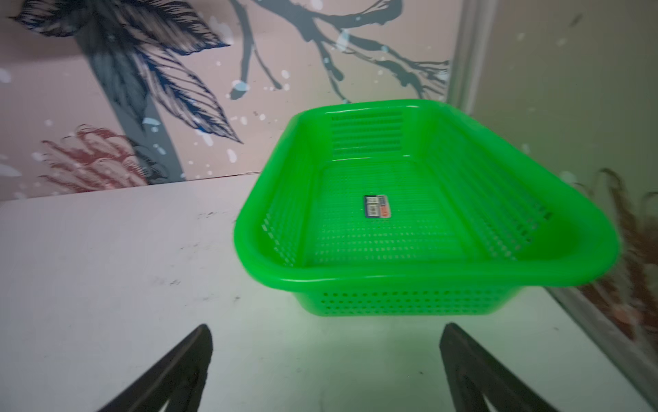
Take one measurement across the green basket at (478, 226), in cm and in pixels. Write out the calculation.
True size ≈ 26.2 cm
Edges: (242, 209), (593, 205)
Size in the image = √((593 − 242)² + (209 − 205)²) = 351 px
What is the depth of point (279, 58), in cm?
41.5
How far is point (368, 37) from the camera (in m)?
0.401
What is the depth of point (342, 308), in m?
0.192
